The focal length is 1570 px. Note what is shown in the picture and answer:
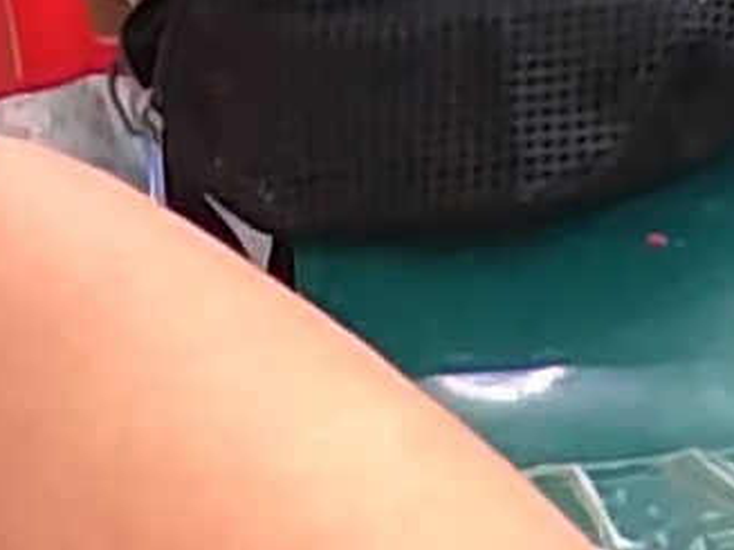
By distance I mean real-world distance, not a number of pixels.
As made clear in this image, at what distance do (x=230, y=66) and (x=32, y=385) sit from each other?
181 mm

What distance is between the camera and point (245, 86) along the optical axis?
1.335 feet

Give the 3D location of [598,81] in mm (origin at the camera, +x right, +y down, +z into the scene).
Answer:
(55, -46, 367)

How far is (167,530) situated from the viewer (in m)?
0.207

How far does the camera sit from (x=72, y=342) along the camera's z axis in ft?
0.776

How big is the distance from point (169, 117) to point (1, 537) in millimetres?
222

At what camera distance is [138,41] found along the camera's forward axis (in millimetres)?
431

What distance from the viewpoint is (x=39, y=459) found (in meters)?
0.222

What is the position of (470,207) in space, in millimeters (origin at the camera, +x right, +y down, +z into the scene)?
(25, -16, 371)

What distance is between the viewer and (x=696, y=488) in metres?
0.302

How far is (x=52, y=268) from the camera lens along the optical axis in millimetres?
249

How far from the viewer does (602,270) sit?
1.201ft

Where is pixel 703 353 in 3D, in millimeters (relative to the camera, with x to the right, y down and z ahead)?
(74, 17, 341)

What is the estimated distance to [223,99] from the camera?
1.351 ft

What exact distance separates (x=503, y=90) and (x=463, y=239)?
0.037 m
